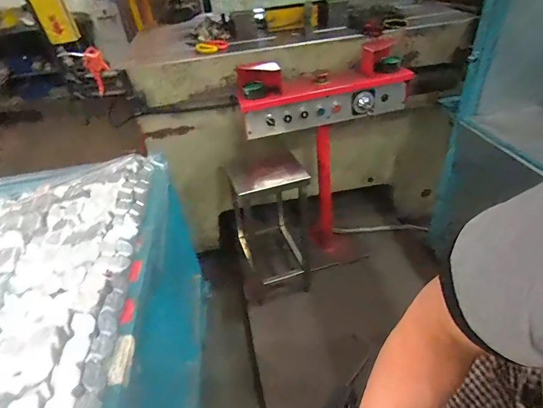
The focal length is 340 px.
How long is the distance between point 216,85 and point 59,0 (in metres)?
0.474

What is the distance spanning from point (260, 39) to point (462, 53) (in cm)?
83.8

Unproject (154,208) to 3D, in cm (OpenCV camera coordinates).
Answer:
(-33.9, 1.2, 99.7)

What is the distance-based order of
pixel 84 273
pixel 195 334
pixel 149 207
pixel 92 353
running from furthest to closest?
pixel 195 334 → pixel 149 207 → pixel 84 273 → pixel 92 353

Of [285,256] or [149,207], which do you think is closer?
[149,207]

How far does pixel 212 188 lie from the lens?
146.1 cm

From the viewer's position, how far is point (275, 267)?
4.945 ft

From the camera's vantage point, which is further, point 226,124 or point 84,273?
point 226,124

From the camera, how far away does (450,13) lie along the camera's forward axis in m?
1.447

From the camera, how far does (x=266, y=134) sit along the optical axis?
3.701 feet

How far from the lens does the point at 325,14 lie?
1322 millimetres

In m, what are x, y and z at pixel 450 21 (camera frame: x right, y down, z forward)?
(0.737, -0.750, 1.410)

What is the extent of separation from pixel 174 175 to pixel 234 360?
29.99 inches

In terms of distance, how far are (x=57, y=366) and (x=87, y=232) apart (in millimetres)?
348

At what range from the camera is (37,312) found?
2.116 feet

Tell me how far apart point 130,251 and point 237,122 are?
26.69 inches

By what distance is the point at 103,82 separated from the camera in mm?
1047

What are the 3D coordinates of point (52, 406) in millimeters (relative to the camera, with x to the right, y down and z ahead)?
(-320, 295, 500)

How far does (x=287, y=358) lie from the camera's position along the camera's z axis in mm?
1332

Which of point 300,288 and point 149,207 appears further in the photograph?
point 300,288

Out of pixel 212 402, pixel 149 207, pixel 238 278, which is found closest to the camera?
pixel 149 207

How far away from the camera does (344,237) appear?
1500 millimetres

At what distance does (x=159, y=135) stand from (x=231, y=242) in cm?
58.0
